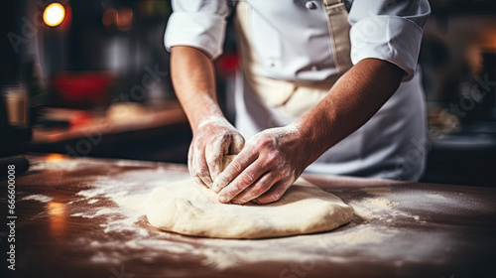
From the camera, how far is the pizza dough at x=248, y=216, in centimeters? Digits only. 95.7
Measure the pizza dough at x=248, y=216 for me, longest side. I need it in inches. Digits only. 13.4
